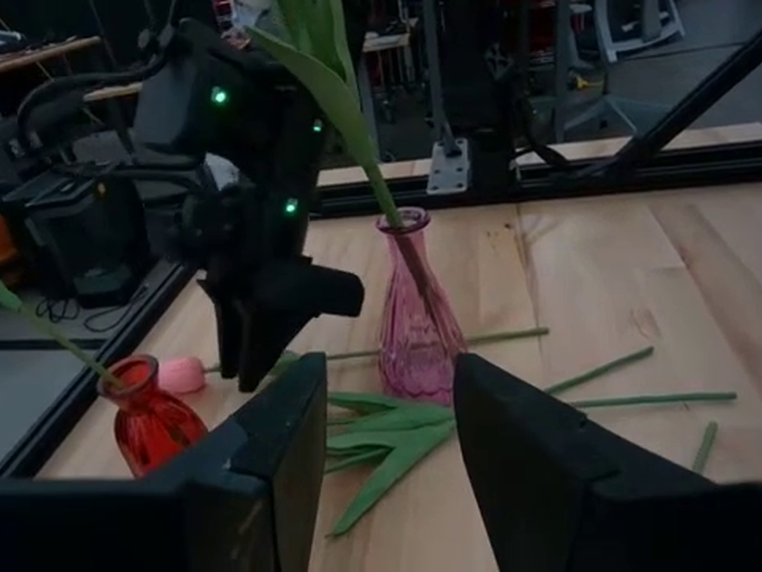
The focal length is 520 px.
Does a rightward nudge carry the thin green stem at (578, 380) toward the centre or away from the centre of the image?
A: away from the centre B: toward the centre
Answer:
A
From the camera's view, does putting your hand on the left side of the red vase at (159, 426) and pushing move the red vase at (159, 426) toward the thin green stem at (578, 380)?
A: no B: yes
Answer:
B
